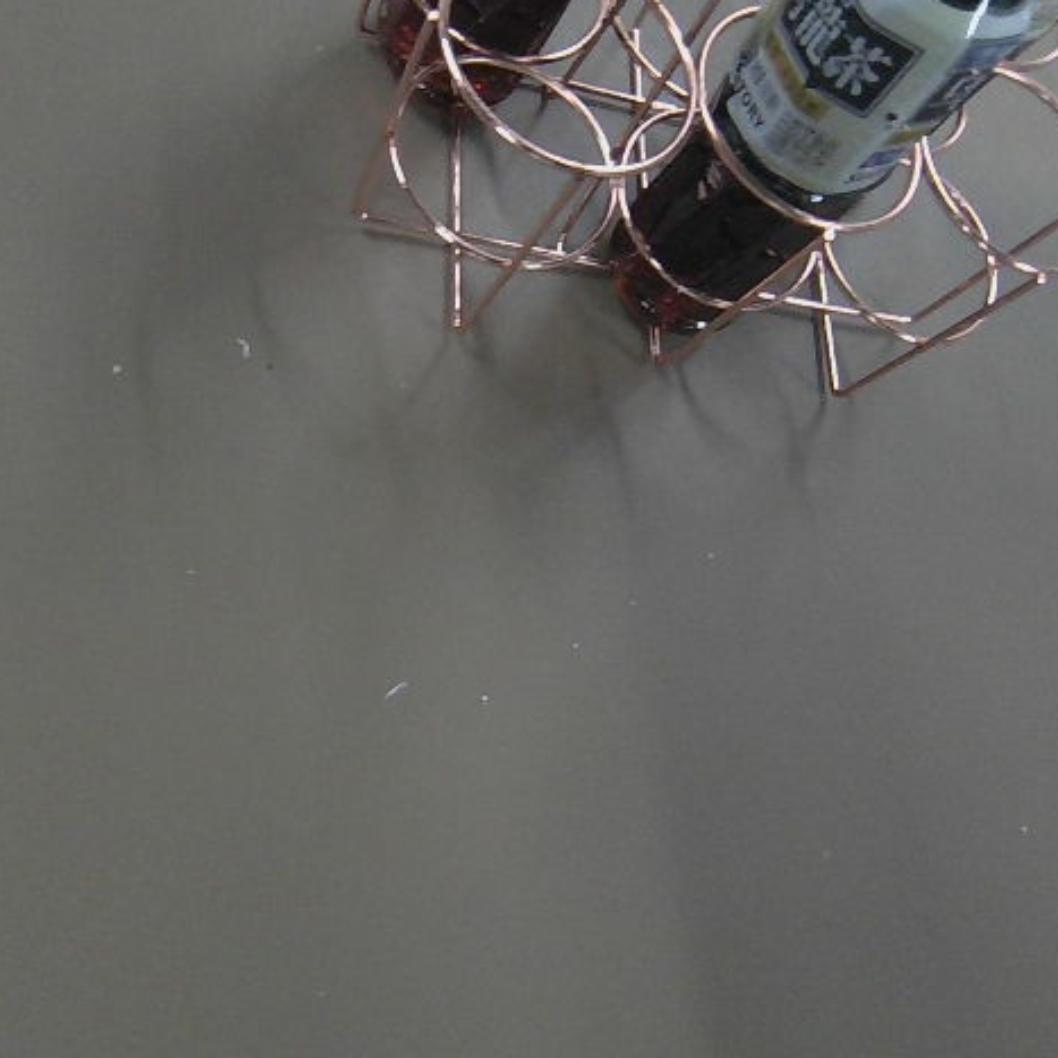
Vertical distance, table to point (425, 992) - 0 millimeters
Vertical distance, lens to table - 361 millimeters
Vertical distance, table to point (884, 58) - 159 millimeters
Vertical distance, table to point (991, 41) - 175 millimeters
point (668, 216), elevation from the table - 57 millimeters
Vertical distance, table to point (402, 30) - 29 millimeters
